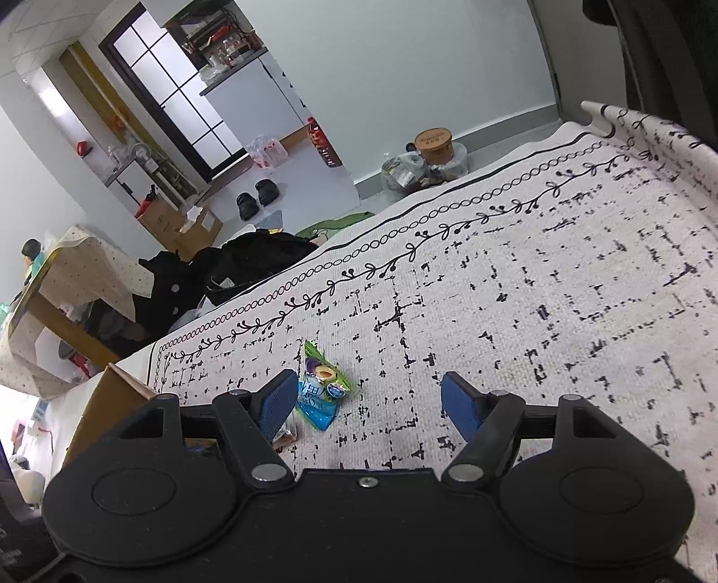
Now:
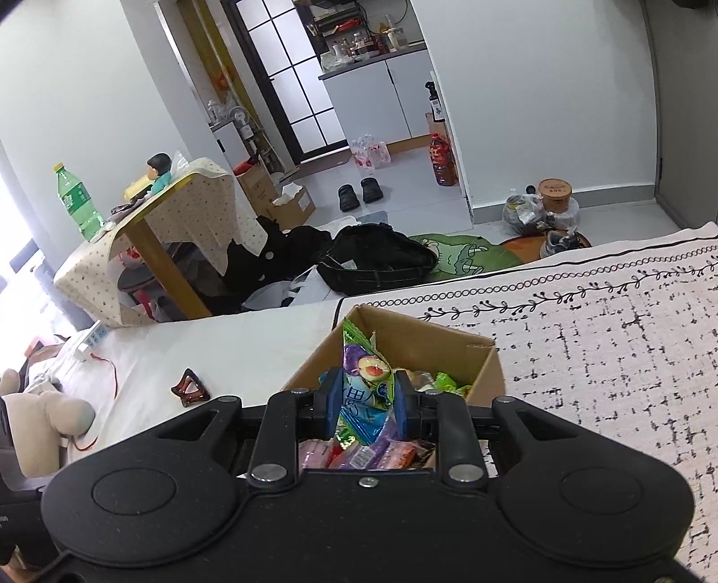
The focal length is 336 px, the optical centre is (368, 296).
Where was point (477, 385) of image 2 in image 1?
hidden
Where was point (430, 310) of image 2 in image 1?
[203, 341]
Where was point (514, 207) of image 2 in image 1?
[389, 172]
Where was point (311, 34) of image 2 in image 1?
[188, 52]
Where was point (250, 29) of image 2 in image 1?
[132, 65]
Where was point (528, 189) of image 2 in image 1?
[408, 148]
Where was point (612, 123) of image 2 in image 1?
[485, 51]
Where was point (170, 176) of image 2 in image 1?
[42, 257]
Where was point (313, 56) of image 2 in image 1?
[195, 73]
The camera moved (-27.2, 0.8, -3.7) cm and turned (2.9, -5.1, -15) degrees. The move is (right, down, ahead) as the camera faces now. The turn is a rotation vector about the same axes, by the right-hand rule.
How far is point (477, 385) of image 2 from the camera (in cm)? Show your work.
Match in image 1: hidden, so can't triangulate
Estimated depth ~ 23.8 cm
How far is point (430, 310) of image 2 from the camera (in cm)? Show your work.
Match in image 1: (203, 341)
Lens distortion: too large to triangulate
Estimated depth ~ 44.8 cm
